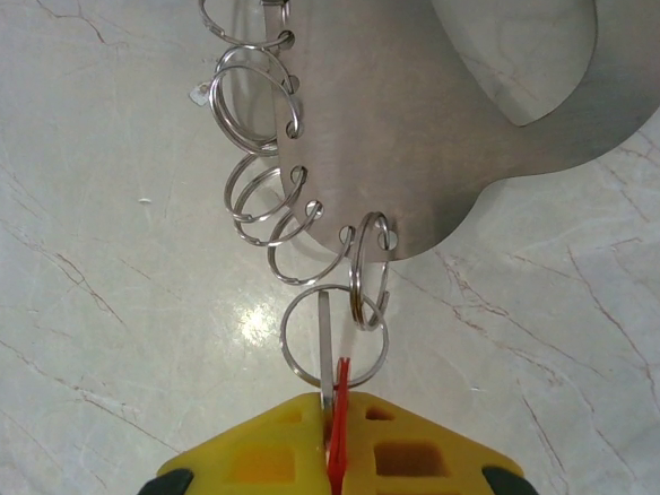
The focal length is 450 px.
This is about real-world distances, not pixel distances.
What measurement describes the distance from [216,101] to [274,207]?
0.104 ft

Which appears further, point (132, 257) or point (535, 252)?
point (132, 257)

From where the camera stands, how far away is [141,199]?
0.126 metres

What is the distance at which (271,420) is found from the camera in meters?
0.078

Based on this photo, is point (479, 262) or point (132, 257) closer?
point (479, 262)

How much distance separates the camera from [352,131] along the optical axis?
0.102 meters

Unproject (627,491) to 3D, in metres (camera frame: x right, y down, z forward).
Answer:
(0.062, 0.051, 0.091)

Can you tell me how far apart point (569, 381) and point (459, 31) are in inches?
3.06

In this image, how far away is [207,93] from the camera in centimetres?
11.6

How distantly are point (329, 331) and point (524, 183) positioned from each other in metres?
0.053

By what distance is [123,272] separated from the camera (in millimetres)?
131

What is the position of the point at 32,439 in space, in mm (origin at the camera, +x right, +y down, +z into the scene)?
(-103, 66, 151)

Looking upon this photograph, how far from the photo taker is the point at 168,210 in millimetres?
123

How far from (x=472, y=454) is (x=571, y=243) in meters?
0.049

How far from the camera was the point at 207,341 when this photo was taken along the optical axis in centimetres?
12.3

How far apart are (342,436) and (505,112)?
7.1 centimetres

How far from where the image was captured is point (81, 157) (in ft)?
0.434

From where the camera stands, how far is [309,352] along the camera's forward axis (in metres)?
0.113

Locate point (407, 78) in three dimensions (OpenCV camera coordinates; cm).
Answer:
(1.7, -3.7, 9.9)

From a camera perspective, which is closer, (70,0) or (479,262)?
(479,262)

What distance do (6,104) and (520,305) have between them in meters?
0.163
